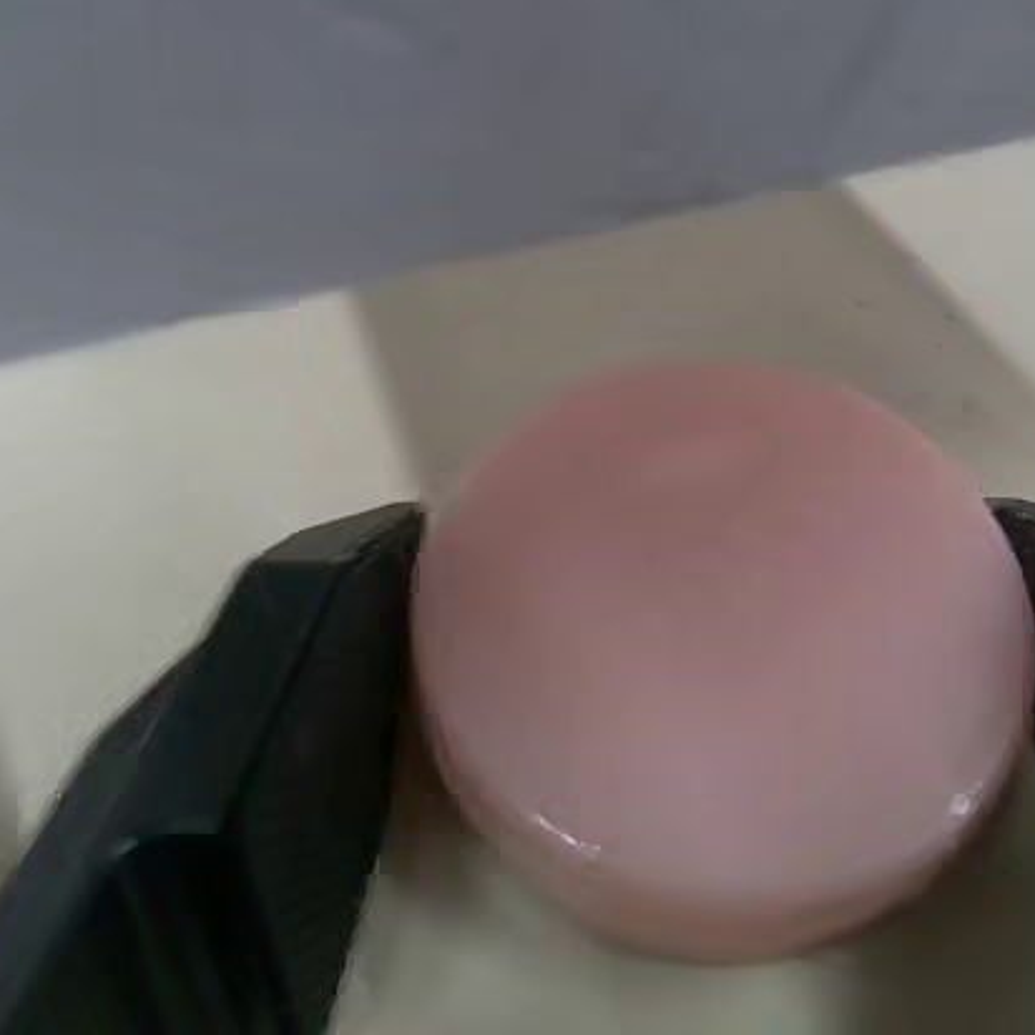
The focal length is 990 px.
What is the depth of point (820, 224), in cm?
15.4
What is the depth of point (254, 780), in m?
0.061
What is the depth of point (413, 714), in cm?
9.2
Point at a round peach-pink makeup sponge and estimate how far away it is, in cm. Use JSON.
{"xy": [724, 619], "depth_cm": 8.3}
